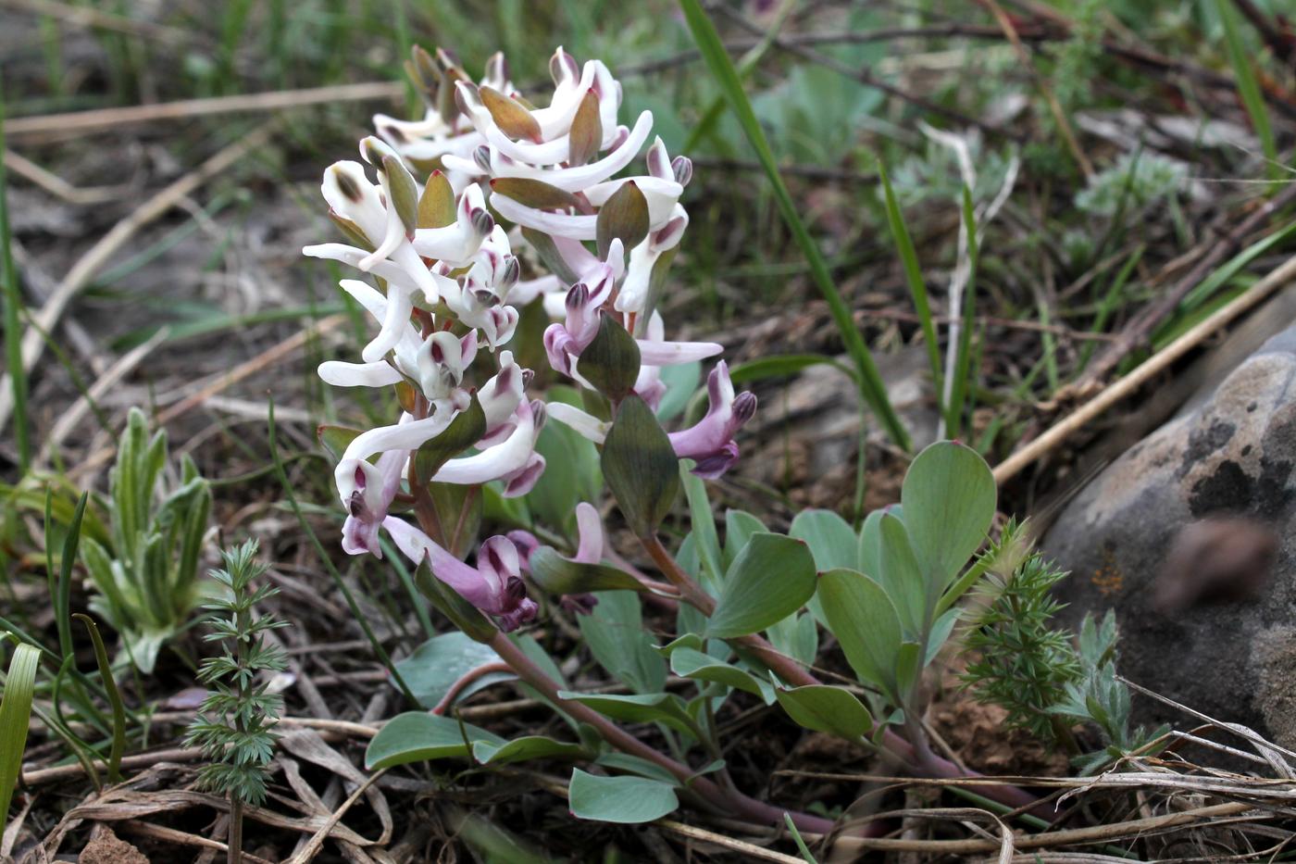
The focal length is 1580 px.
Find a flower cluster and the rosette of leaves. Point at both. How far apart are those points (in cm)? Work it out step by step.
Flower cluster: pixel (486, 294), depth ~ 23.3 cm
Rosette of leaves: pixel (149, 544), depth ~ 30.9 cm
Gap across the image ~ 8.5 cm
Depth gap = 30.9 - 23.3 = 7.6 cm
Straight-line distance = sqrt(gap across the image**2 + depth gap**2) = sqrt(8.5**2 + 7.6**2) = 11.4 cm
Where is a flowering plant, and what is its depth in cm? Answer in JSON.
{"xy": [635, 457], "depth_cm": 24.2}
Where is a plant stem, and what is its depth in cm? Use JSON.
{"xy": [806, 680], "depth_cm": 26.4}
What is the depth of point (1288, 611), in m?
0.254
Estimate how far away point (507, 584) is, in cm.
24.7
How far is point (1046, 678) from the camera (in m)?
0.248
